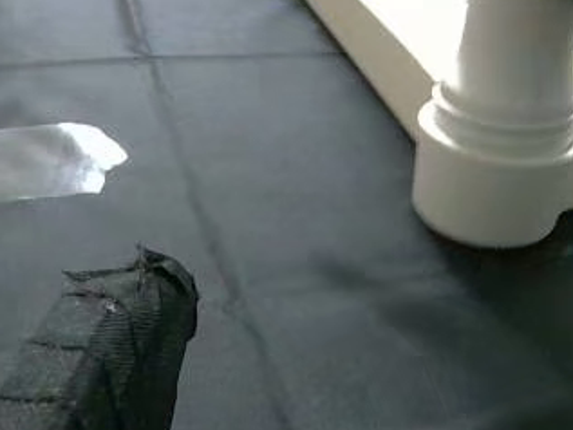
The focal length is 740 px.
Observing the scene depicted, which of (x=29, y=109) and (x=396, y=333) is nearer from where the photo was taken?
(x=396, y=333)

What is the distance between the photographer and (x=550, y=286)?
0.234 m

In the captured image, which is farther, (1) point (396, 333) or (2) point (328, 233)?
(2) point (328, 233)

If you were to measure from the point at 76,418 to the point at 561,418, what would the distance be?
0.154 metres

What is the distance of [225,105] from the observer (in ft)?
1.120

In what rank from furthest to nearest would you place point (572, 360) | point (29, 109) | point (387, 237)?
1. point (29, 109)
2. point (387, 237)
3. point (572, 360)

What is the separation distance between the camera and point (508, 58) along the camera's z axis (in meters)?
0.227

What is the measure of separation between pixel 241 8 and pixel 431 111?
23.6cm

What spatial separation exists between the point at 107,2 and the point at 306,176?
229 mm

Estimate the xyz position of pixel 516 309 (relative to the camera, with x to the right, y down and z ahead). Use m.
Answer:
(0.072, 0.030, 0.223)

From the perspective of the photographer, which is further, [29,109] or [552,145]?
[29,109]

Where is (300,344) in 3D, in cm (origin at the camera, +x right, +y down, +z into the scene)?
(0.4, 3.7, 20.9)

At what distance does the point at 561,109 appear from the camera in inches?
9.26

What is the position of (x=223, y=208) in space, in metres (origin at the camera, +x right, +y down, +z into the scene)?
(-0.022, -0.002, 0.268)

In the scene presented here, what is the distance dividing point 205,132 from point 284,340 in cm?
13.3

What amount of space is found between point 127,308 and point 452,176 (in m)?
0.183

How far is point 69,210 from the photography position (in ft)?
0.864

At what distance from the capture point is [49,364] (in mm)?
73

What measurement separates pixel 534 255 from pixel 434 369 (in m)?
0.072

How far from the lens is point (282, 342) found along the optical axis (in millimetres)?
210

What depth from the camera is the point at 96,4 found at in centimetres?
45.2

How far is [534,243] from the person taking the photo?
10.07 inches

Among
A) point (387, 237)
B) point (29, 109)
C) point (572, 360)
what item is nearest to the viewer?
point (572, 360)
